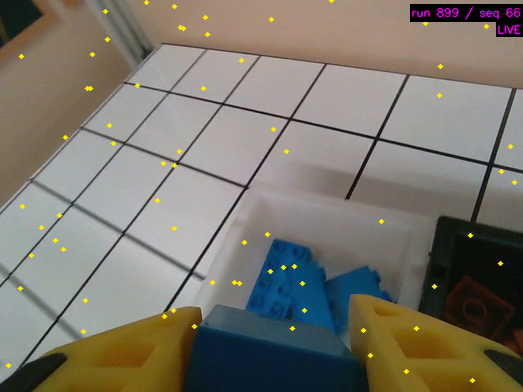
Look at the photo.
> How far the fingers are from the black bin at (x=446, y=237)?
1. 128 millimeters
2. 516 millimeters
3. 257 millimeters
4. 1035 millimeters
1.
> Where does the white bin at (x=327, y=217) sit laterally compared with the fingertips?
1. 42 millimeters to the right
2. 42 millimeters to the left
1.
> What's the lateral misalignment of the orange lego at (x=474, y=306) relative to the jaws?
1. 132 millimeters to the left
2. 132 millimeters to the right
2.
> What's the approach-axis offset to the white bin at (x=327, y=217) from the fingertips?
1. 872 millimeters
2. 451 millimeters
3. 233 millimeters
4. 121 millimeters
4.
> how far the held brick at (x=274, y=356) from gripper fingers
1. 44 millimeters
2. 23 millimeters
2.
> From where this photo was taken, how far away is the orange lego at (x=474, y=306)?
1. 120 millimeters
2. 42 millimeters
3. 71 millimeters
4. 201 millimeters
4.
